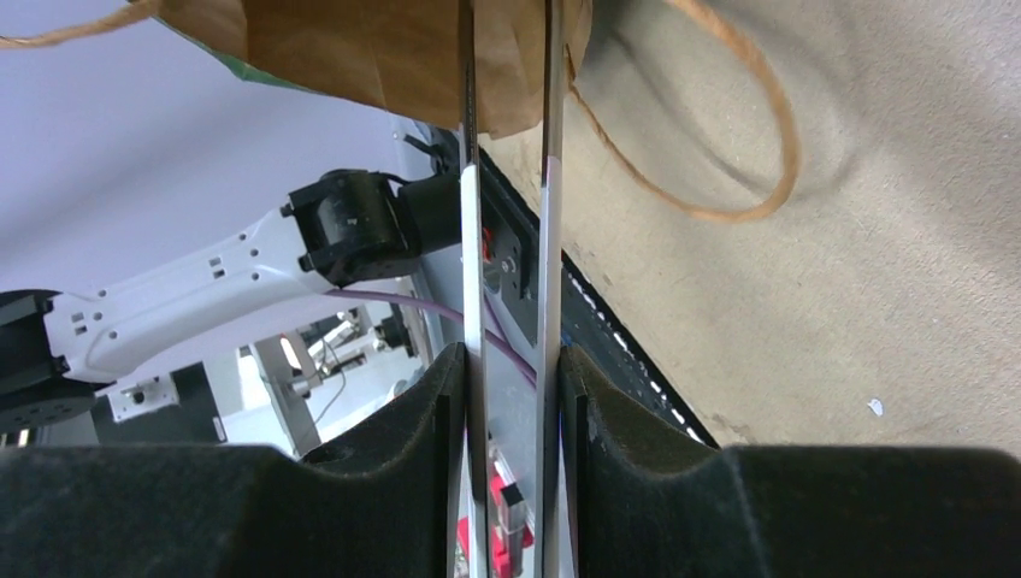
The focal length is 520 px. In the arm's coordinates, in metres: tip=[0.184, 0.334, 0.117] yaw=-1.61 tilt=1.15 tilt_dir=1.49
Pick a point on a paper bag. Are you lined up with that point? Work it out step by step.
Paper bag: at (366, 53)
Where the gripper would land if lowered straight down: (790, 247)
Offset right in the image ≈ -0.140 m
Offset up in the image ≈ 0.031 m
Image right, in the arm's axes = (cos(yaw), sin(yaw)) = (cos(-1.61), sin(-1.61)) = (-0.039, -0.999)
Image up, in the arm's axes = (-sin(yaw), cos(yaw)) = (0.999, -0.039)
Move = offset right * image right + offset up * image up = -0.140 * (-0.039, -0.999) + 0.031 * (0.999, -0.039) = (0.036, 0.139) m
Goal = tip + move = (0.184, 0.334) + (0.036, 0.139) = (0.220, 0.473) m
Distance to move = sqrt(0.036^2 + 0.139^2) = 0.144 m
Lined up (within 0.02 m)? 0.144 >= 0.02, so no
